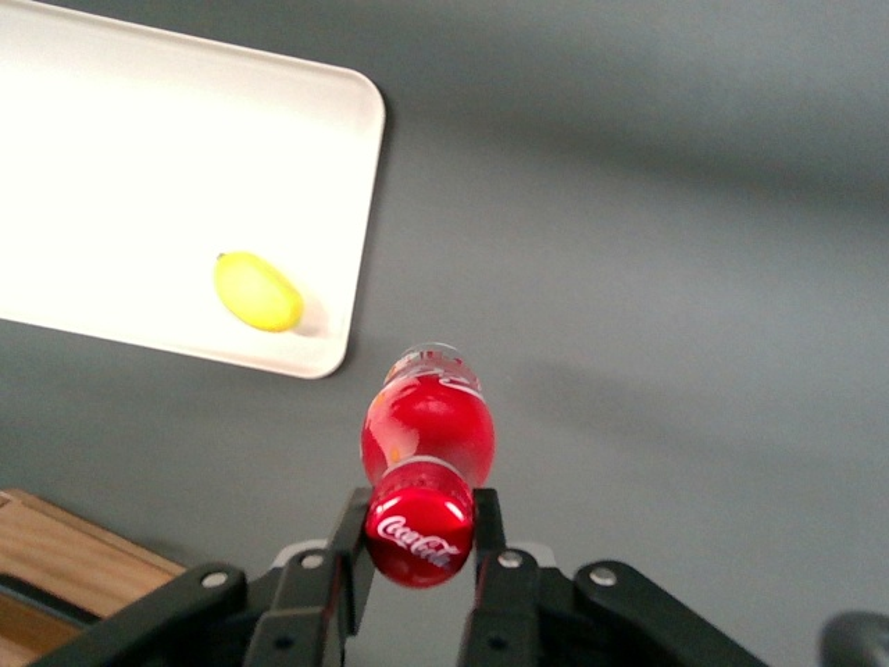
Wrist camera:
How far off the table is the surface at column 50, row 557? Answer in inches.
2 inches.
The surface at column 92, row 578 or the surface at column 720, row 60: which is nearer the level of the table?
The surface at column 720, row 60.
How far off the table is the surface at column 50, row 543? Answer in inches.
2 inches.
